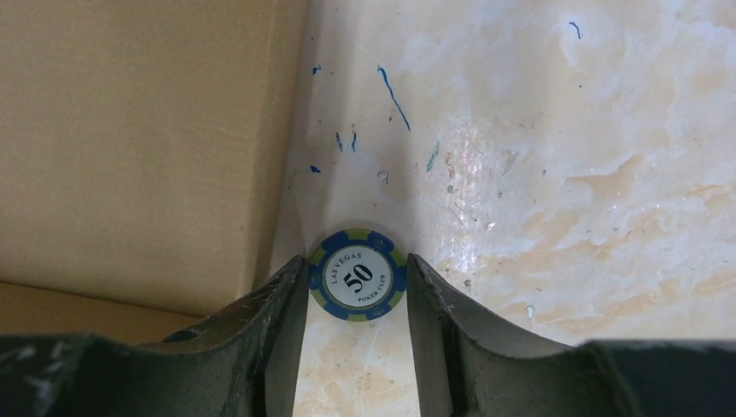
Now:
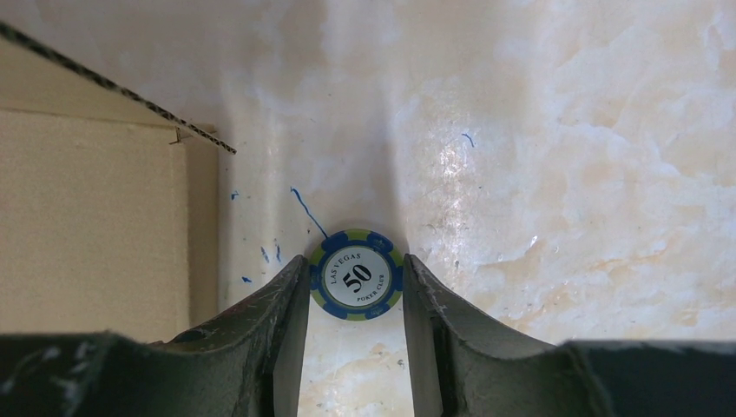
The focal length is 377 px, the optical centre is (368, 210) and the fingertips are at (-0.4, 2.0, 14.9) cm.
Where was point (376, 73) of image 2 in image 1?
out of view
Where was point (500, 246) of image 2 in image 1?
[592, 157]
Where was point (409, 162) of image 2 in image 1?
[509, 49]
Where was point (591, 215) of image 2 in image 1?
[696, 131]
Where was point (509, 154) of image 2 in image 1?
[617, 50]
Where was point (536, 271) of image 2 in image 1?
[628, 190]
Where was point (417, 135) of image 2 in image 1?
[521, 18]
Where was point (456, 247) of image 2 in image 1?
[546, 153]
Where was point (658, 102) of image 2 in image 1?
out of view
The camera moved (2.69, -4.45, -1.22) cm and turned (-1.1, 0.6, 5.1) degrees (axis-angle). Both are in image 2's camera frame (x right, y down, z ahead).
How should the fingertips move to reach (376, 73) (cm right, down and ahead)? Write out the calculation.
In image 1: out of view, so can't triangulate
Depth by eye ≈ 13.2 cm
Right of the camera = (x - centre x) * depth / focal length = (376 - 368) * 13.2 / 377 = 0.3 cm
Down from the camera = (y - centre y) * depth / focal length = (73 - 210) * 13.2 / 377 = -4.8 cm
From the fingertips = (right, down, depth) - fingertips = (0.3, -4.8, 13.2) - (-0.4, 2.0, 14.9) = (0.7, -6.8, -1.7) cm
Between the fingers? no
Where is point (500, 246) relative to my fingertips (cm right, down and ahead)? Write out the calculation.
In image 1: (592, 157)
Lens distortion: small
With the camera's turn undone = (592, 157) rotated by (1.1, -0.6, -5.1) degrees = (582, 130)
Disparity in y = 130 - 246 = -116 px
Pixels from centre = 130 - 210 = -80 px
Depth = (focal length * move down - pixels from centre * move ahead) / disparity = (377 * (-4.45) - (-80) * (-1.22)) / (-116) = (-1677.65 - 97.6) / (-116) = -1775.25 / (-116) = 15.3 cm
Right of the camera = (x - centre x) * depth / focal length = (500 - 368) * 15.3 / 377 = 5.4 cm
Down from the camera = (y - centre y) * depth / focal length = (246 - 210) * 15.3 / 377 = 1.5 cm
From the fingertips = (right, down, depth) - fingertips = (5.4, 1.5, 15.3) - (-0.4, 2.0, 14.9) = (5.8, -0.5, 0.4) cm
Between the fingers? no
